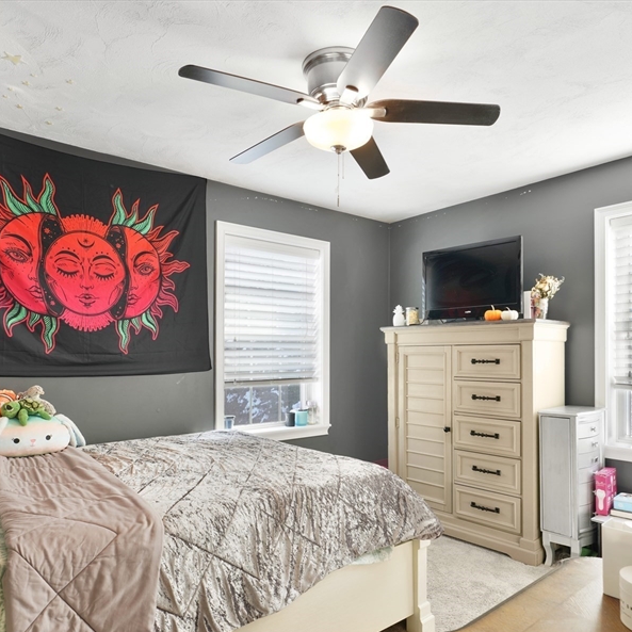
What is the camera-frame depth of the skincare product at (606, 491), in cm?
284.5
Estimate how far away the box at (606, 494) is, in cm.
284.5
